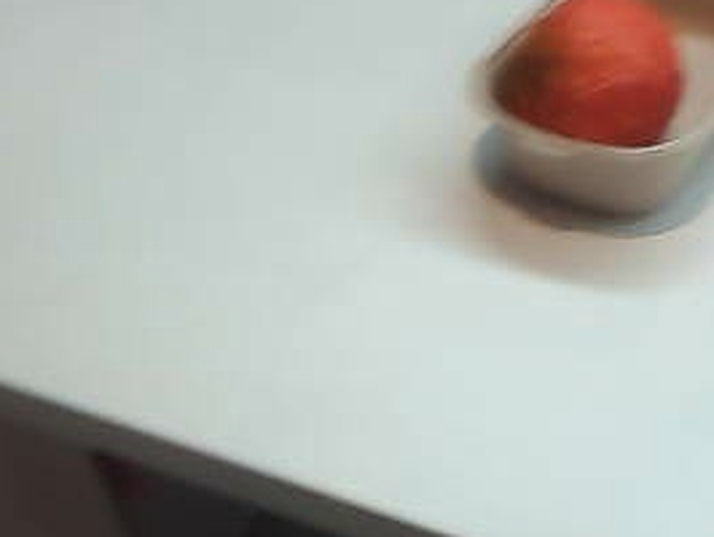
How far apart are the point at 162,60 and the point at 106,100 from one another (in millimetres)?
40

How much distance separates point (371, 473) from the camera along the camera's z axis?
43.9 cm

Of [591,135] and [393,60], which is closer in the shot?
[591,135]

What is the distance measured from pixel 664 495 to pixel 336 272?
0.171 meters

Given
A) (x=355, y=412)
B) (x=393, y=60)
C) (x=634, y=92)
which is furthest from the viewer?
(x=393, y=60)

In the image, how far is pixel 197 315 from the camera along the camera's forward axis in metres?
0.508

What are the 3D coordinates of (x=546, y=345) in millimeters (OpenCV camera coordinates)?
(74, 30, 472)

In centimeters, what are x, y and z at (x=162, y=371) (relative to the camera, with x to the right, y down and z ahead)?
(-7.6, 4.1, 48.8)

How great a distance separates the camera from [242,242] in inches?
21.17

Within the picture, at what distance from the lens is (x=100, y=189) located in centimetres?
57.6

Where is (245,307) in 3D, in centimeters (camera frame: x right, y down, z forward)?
(-4.6, 1.6, 50.8)

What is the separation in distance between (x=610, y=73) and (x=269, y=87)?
19.5 centimetres

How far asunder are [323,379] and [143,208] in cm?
14.0

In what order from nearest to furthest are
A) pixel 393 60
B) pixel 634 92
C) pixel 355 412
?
1. pixel 355 412
2. pixel 634 92
3. pixel 393 60

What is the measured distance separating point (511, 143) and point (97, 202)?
0.195 meters

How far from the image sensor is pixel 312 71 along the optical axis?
624mm

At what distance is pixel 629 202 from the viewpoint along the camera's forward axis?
1.664ft

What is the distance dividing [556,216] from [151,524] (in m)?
0.682

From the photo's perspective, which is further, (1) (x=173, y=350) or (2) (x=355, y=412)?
(1) (x=173, y=350)

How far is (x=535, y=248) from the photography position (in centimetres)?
51.2

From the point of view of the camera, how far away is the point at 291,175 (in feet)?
1.856

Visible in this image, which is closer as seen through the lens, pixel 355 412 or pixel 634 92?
pixel 355 412

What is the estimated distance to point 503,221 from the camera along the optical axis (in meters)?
0.527
